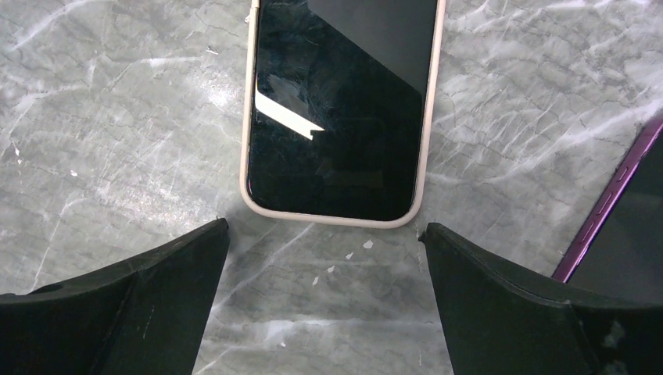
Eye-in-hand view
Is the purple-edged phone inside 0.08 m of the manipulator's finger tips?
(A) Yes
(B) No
(B) No

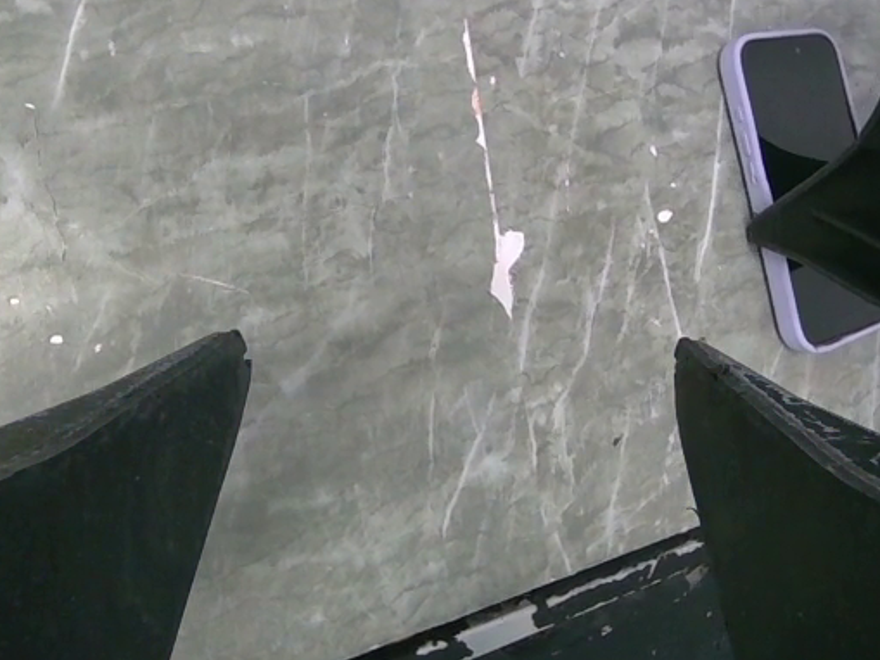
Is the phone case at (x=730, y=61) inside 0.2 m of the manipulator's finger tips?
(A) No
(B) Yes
(A) No

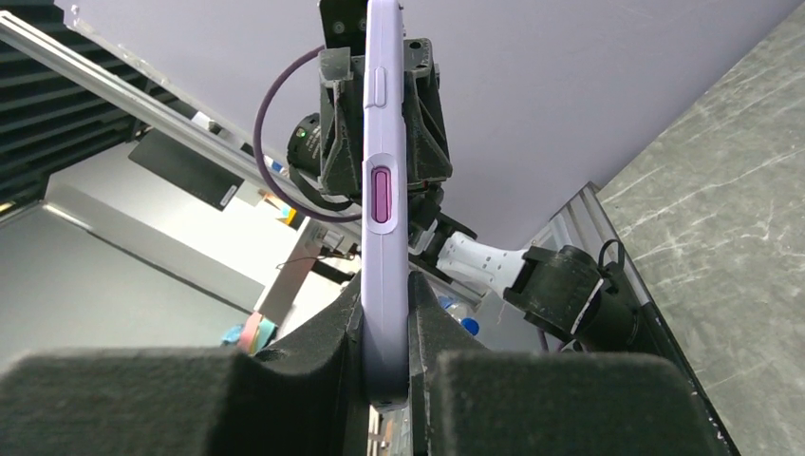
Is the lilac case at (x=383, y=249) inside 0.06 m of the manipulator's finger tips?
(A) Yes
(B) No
(A) Yes

